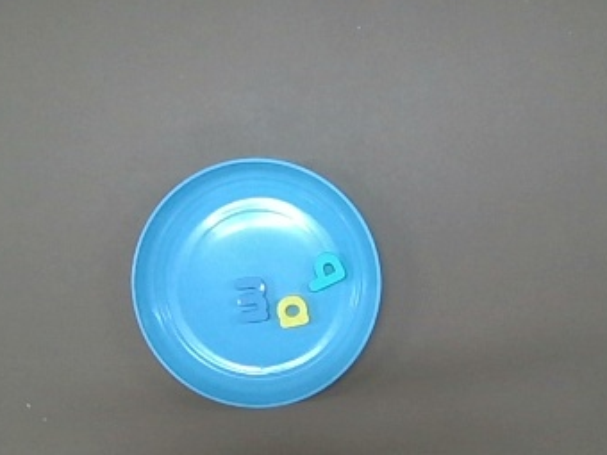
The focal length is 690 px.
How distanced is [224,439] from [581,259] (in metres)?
0.33

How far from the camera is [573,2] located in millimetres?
564

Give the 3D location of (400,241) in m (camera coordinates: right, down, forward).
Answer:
(0.079, 0.012, 0.567)

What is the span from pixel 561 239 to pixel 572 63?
14.3 centimetres

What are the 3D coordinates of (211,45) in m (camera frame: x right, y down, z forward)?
(-0.075, -0.149, 0.570)

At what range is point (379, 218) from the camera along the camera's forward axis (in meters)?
0.57

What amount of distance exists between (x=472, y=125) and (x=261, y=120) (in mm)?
171

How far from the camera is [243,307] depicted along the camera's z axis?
0.56m

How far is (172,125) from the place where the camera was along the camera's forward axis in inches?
22.47

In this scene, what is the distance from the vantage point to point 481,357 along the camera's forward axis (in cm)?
56.6

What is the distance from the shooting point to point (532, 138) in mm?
565

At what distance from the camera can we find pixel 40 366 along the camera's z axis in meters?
0.57

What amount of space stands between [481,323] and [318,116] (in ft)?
0.71

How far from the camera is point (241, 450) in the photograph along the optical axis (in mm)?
569

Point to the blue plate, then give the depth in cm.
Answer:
(186,348), 55.6 cm
